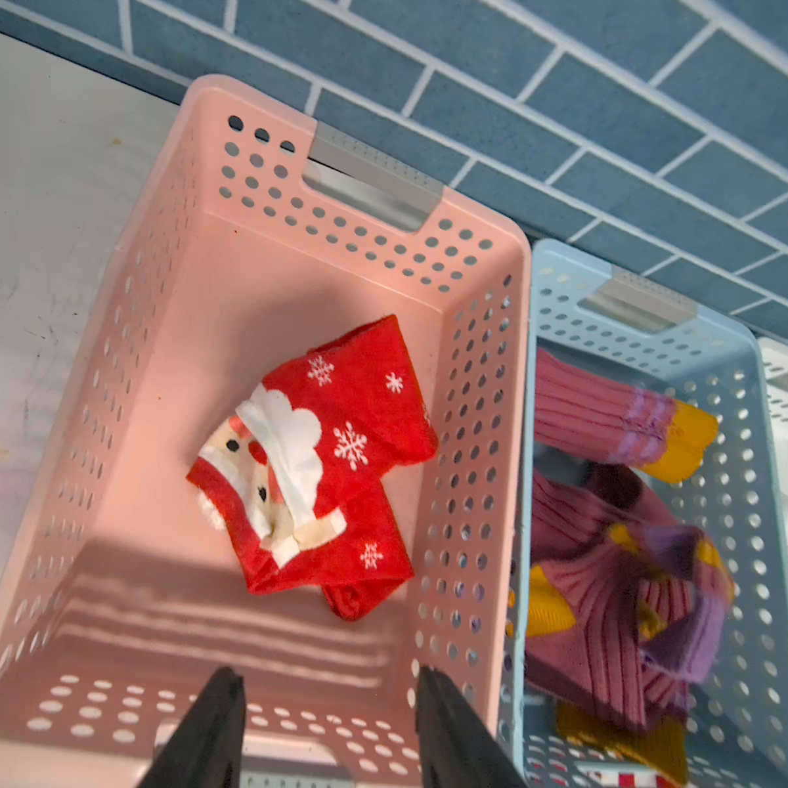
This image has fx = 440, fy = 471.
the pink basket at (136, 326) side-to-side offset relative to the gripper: Left 10 centimetres.
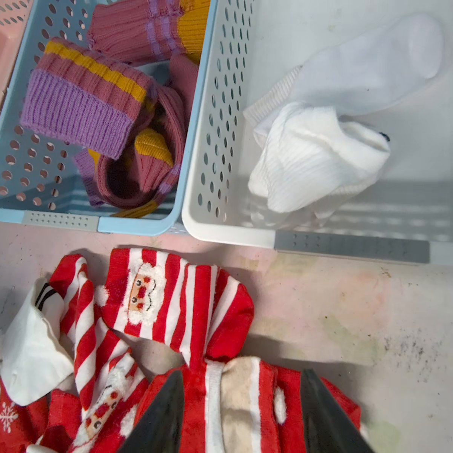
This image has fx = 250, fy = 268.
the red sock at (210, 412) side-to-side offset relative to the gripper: Left 2 centimetres.
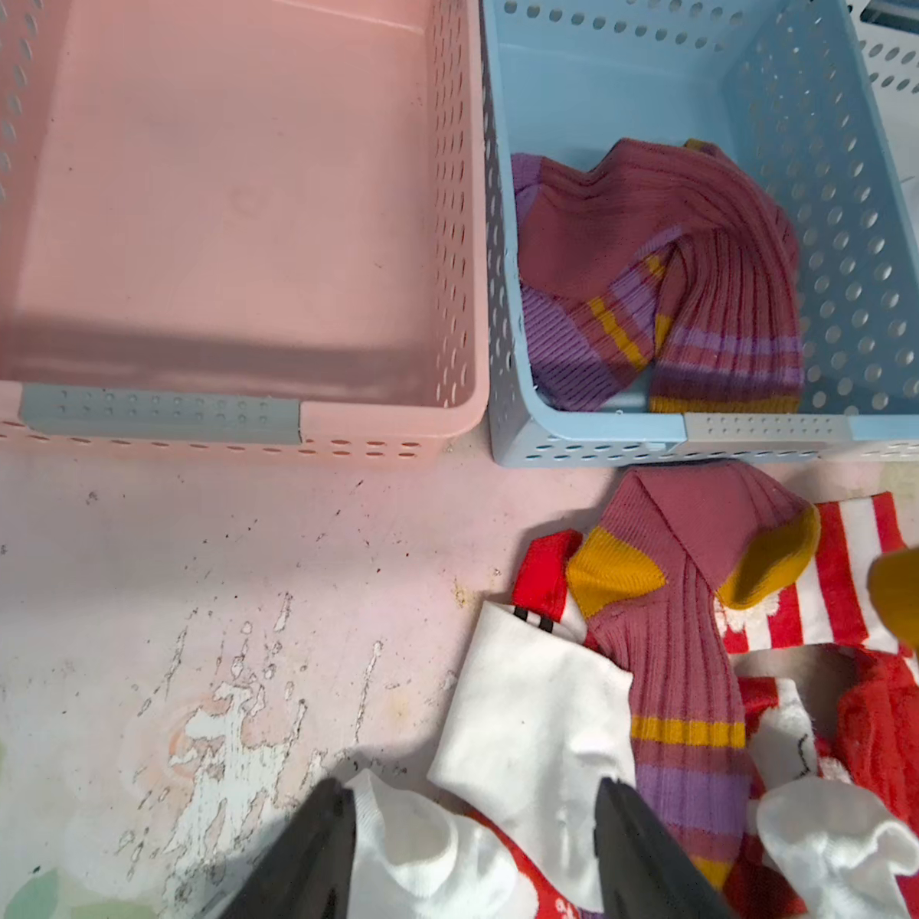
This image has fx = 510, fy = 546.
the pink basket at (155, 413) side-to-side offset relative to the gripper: Left 10 centimetres.
